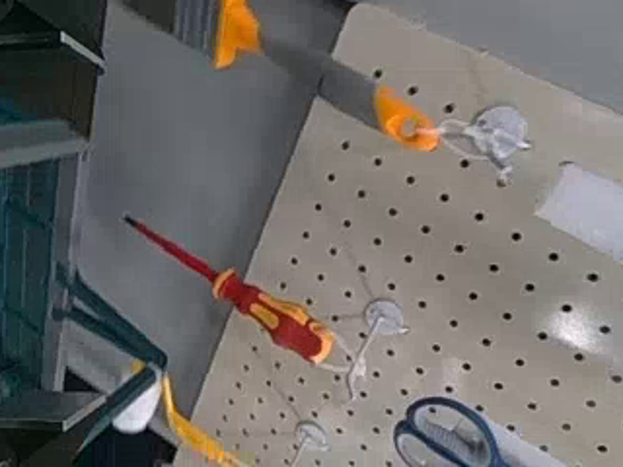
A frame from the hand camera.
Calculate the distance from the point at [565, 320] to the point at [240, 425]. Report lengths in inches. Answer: 14.0 inches.
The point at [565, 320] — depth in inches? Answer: 12.1 inches.
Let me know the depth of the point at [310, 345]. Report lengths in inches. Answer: 11.8 inches.
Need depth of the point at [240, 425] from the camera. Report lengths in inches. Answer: 19.0 inches.
